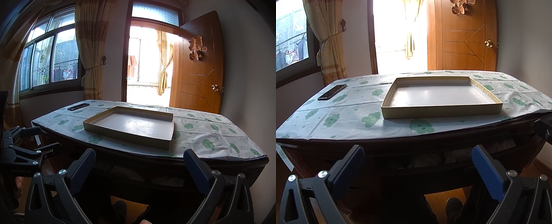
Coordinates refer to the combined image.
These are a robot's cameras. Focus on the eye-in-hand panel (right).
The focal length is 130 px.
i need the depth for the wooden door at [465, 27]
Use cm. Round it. ~87 centimetres.
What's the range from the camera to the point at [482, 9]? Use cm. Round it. ~67 centimetres.
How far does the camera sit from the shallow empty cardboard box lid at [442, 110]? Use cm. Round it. ~27 centimetres.
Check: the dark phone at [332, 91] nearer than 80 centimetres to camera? Yes.
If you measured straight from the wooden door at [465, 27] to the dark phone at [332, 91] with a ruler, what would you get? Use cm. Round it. ~108 centimetres.
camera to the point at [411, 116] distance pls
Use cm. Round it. ~28 centimetres.
